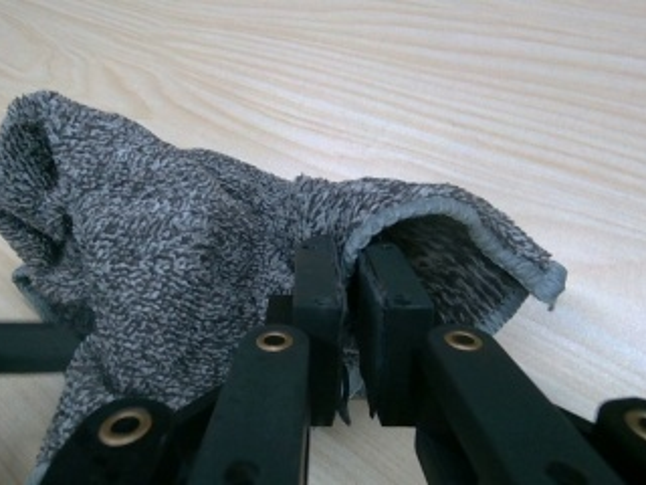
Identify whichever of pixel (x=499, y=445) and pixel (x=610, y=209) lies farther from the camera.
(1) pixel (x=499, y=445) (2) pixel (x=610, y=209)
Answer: 2
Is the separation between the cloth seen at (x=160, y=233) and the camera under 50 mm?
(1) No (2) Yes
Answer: 1
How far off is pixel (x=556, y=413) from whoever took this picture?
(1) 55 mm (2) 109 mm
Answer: 1
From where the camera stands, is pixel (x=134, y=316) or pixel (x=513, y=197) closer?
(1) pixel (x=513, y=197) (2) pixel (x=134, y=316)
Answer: 2
